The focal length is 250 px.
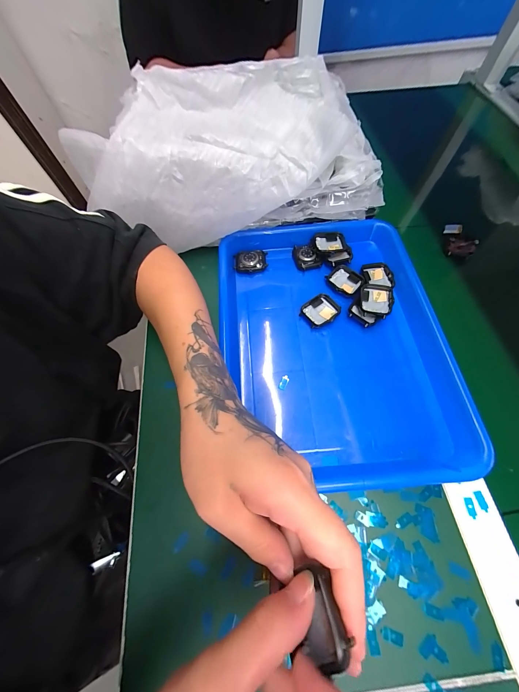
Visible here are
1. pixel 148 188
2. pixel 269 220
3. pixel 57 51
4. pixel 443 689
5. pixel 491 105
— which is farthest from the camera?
pixel 57 51

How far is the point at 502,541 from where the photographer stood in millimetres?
221

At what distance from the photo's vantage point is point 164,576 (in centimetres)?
21.8

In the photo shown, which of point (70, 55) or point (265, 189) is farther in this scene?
point (70, 55)

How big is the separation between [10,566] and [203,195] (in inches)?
15.50

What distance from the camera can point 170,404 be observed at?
0.955 ft

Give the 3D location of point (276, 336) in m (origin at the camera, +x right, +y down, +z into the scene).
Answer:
(0.022, -0.012, 0.323)

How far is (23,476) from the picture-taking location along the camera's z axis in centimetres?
24.4

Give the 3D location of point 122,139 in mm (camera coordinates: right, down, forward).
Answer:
(-147, -221, 267)

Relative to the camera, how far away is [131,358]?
535 millimetres

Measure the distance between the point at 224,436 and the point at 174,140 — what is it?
31.6 cm

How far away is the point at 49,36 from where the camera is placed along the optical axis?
0.862 meters

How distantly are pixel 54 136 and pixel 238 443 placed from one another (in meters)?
1.339

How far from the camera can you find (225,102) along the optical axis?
10.86 inches

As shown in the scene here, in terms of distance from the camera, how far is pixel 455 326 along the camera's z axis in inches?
15.69

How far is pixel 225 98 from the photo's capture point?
0.273m

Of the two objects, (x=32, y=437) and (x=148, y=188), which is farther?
(x=148, y=188)

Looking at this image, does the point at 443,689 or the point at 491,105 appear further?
the point at 491,105

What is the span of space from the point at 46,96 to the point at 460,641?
1.647 metres

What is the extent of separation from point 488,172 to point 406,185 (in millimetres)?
218

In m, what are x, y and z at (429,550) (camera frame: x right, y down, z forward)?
(0.151, 0.181, 0.220)

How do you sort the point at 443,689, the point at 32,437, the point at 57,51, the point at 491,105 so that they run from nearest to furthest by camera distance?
the point at 443,689, the point at 32,437, the point at 491,105, the point at 57,51

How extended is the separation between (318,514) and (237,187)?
327mm
